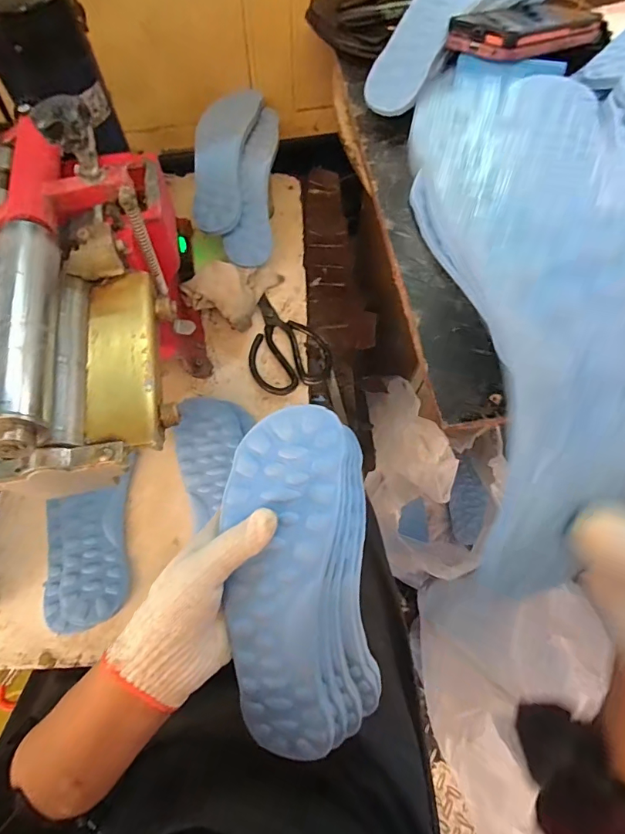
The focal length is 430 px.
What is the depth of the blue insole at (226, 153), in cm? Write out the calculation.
Edges: (241, 90), (210, 234)
Real size: about 18.7 cm
Size in pixels = sqrt((241 - 210)^2 + (234 - 90)^2) = 147 px
Distance from the camera = focal length * real size / size in pixels = 430 * 18.7 / 147 = 54.7 cm
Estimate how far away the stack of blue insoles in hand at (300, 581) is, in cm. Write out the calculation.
Edges: (283, 408), (312, 761)
Real size: about 25.0 cm
Size in pixels = sqrt((312 - 283)^2 + (761 - 408)^2) = 354 px
Distance from the camera = focal length * real size / size in pixels = 430 * 25.0 / 354 = 30.4 cm
